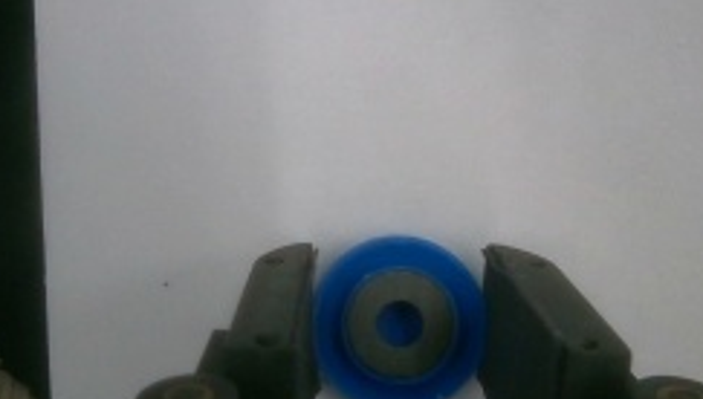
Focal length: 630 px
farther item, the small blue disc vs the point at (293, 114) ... The point at (293, 114)
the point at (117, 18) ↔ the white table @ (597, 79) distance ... 8.9 centimetres
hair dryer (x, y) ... No hair dryer in this image
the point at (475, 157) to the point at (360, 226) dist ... 2.4 centimetres
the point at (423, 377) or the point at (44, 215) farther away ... The point at (44, 215)
